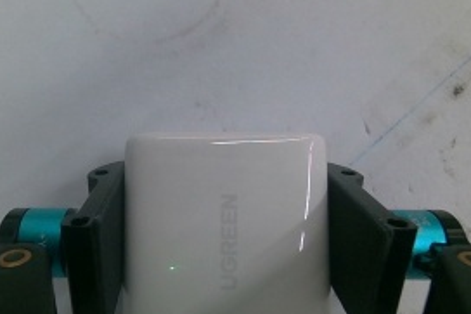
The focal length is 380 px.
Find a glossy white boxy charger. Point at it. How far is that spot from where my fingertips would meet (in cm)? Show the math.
Where the fingertips would meet: at (219, 212), depth ≈ 11.4 cm
Glossy white boxy charger: at (225, 294), depth ≈ 8.1 cm
Ahead = object depth - fingertip depth = 8.1 - 11.4 = -3.3 cm
Right of the fingertips ≈ -0.1 cm
Down from the fingertips ≈ 1.6 cm
Straight-line distance = √(ahead² + right² + down²) = √((-3.3)² + (-0.1)² + 1.6²) = 3.7 cm
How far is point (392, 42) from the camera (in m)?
0.113
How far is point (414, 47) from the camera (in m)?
0.113
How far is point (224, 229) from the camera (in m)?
0.082
